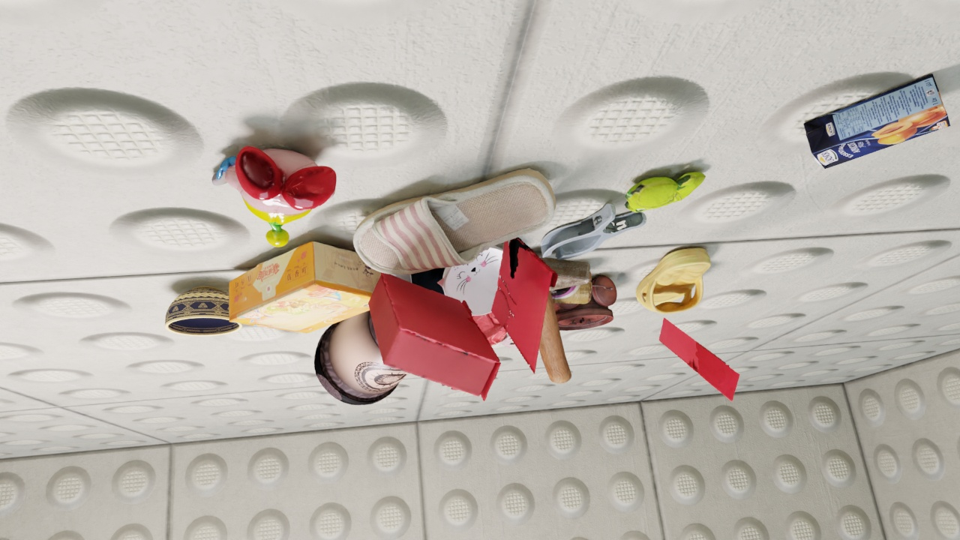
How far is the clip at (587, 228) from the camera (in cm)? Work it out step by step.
Endpoints: (543, 257), (639, 211)
Actual size: about 15.6 cm
Size in the image = sqrt((639 - 543)^2 + (257 - 211)^2) = 106 px
Focal length: about 690 px
Depth = focal length * actual size / size in the image = 690 * 15.6 / 106 = 101.5 cm
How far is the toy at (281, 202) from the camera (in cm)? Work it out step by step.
Endpoints: (241, 148), (309, 212)
Actual size: about 9.8 cm
Size in the image = sqrt((309 - 241)^2 + (212 - 148)^2) = 93 px
Depth = focal length * actual size / size in the image = 690 * 9.8 / 93 = 72.7 cm
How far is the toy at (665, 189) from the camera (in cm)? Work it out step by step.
Endpoints: (625, 197), (704, 180)
Actual size: about 10.2 cm
Size in the image = sqrt((704 - 625)^2 + (197 - 180)^2) = 81 px
Depth = focal length * actual size / size in the image = 690 * 10.2 / 81 = 86.9 cm
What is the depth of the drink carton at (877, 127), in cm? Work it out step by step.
Endpoints: (809, 146), (941, 99)
Actual size: about 15.3 cm
Size in the image = sqrt((941 - 809)^2 + (146 - 99)^2) = 140 px
Depth = focal length * actual size / size in the image = 690 * 15.3 / 140 = 75.4 cm
